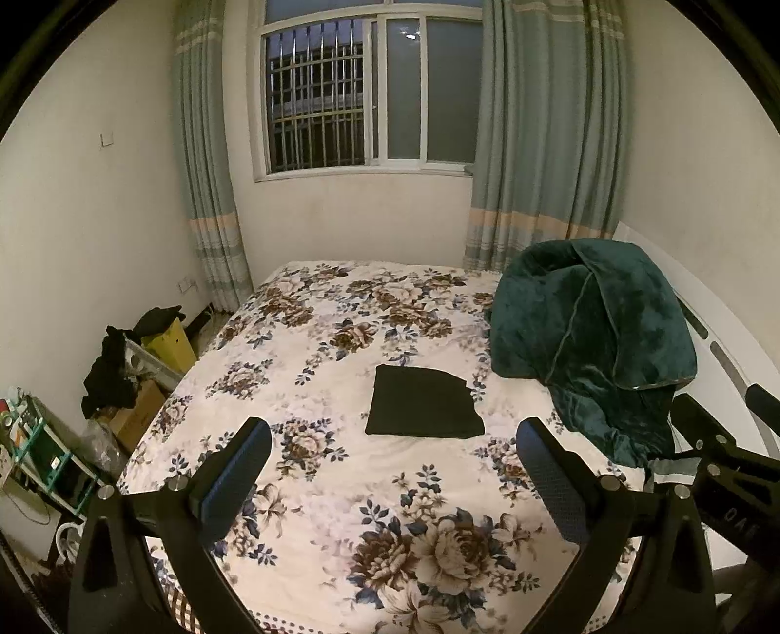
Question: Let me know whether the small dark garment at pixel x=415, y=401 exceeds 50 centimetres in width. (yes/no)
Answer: no

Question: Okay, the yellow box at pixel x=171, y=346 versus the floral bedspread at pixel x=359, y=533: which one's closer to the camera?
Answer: the floral bedspread

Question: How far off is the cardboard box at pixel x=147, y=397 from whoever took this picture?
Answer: about 120.0 centimetres

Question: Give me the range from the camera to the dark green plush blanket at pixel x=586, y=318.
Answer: about 82.5 centimetres

